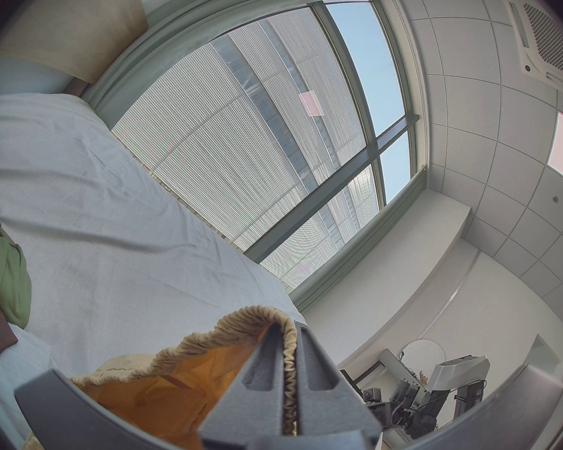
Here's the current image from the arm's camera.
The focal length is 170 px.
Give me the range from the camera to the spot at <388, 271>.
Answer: roughly 181 centimetres
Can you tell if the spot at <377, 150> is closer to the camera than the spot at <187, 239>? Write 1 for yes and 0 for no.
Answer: 0
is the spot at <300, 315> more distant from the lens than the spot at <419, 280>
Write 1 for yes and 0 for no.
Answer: 0
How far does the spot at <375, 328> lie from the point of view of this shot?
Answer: roughly 150 centimetres
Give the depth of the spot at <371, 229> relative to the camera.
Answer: roughly 190 centimetres
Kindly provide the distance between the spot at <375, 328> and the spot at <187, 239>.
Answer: roughly 194 centimetres
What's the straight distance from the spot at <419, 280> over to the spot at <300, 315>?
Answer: roughly 148 centimetres
